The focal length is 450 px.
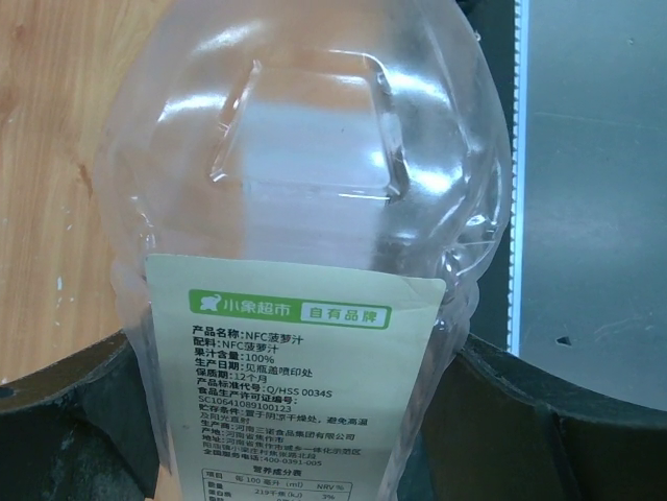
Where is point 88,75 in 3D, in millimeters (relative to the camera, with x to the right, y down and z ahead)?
(-173, -123, 304)

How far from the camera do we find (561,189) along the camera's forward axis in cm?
39.6

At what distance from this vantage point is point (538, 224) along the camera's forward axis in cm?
38.6

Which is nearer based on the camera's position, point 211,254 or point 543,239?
point 211,254

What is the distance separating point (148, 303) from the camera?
3.05 inches

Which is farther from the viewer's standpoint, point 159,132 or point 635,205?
point 635,205

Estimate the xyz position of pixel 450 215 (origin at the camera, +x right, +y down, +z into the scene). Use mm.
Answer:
(19, -6, 75)

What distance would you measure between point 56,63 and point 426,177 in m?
0.329

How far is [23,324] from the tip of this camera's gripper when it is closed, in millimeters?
234

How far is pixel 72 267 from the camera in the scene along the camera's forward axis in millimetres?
291

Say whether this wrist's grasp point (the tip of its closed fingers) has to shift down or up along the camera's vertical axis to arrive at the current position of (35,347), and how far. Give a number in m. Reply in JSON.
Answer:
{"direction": "down", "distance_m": 0.045}

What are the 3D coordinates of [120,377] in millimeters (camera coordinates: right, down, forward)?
(-43, 26, 88)

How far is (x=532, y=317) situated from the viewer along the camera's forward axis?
0.377 meters

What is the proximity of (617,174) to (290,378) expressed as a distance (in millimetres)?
426

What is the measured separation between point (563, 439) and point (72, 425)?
7.4 cm

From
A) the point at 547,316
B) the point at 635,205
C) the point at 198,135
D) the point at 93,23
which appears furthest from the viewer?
the point at 635,205

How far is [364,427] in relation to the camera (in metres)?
0.091

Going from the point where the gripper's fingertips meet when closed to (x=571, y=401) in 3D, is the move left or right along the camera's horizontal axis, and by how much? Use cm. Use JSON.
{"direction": "right", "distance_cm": 5.2}

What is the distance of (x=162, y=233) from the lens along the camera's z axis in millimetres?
71

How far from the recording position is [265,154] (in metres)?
0.069

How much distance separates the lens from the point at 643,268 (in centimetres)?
41.0

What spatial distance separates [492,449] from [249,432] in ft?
0.157

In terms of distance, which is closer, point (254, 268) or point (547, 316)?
point (254, 268)

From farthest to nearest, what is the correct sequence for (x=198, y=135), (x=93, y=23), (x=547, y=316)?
(x=547, y=316) > (x=93, y=23) > (x=198, y=135)

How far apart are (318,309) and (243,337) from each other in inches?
0.59

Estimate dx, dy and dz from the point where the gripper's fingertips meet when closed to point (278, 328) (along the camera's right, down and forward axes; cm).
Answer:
(0.3, -0.5, -7.1)

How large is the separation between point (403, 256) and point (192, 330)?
0.039 meters
